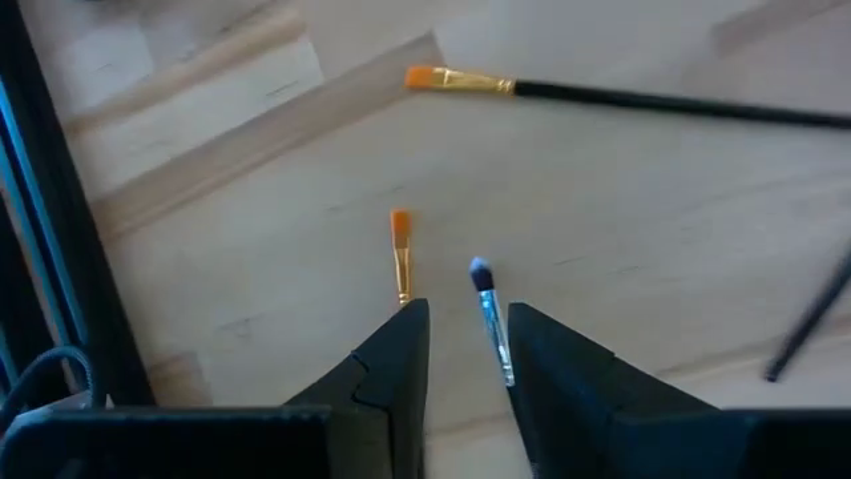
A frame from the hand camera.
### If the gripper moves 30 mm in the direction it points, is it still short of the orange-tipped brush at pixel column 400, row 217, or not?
yes

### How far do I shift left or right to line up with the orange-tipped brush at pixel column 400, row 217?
left: 0.023 m

